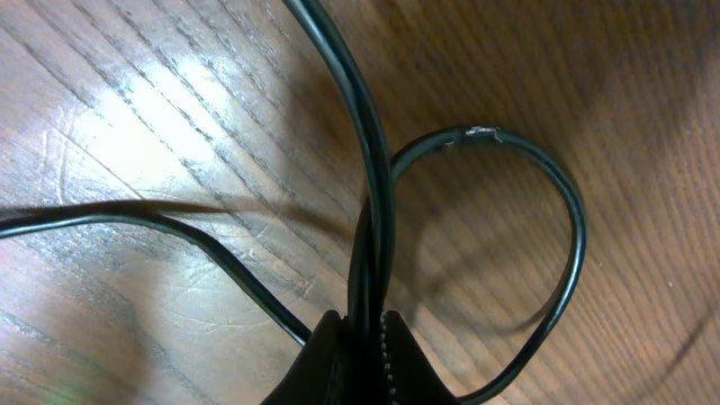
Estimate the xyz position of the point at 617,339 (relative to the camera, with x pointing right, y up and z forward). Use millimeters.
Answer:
(110, -59, 156)

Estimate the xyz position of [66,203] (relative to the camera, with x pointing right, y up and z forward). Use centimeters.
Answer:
(-8.2, 0.0, 10.0)

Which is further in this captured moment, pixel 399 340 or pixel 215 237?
pixel 215 237

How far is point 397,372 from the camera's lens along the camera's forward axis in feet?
0.211

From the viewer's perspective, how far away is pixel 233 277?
0.118m

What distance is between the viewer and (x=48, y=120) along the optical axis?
0.295 ft

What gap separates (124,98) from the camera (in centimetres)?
8.9

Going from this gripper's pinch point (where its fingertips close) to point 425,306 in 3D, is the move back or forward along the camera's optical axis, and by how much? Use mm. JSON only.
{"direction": "forward", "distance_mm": 39}

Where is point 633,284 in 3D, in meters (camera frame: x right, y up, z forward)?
(0.106, -0.032, 0.141)

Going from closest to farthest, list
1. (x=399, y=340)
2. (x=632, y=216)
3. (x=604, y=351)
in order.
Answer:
(x=399, y=340), (x=632, y=216), (x=604, y=351)

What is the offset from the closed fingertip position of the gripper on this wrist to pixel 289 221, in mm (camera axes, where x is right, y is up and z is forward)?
(-21, 28, 15)

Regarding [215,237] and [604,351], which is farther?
[604,351]

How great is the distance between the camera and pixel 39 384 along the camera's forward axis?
13.1 centimetres

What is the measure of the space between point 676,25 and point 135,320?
0.184 metres

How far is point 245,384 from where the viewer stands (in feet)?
0.467

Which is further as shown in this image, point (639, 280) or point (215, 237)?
point (639, 280)

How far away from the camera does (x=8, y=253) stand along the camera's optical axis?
0.105 meters

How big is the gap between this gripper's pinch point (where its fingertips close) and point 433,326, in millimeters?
54

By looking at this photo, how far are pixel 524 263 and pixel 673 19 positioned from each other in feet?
0.268

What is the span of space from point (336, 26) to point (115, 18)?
0.164ft

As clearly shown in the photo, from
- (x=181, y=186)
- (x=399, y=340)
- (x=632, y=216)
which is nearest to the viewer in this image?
(x=399, y=340)

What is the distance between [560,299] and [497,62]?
0.310ft

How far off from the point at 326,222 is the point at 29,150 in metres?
0.079

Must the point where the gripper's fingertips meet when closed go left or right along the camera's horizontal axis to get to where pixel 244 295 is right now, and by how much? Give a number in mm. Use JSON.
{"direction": "left", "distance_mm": 38}

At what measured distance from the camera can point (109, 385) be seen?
0.442 feet

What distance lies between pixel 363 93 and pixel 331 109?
1.6 centimetres

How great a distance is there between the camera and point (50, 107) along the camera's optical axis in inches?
3.48
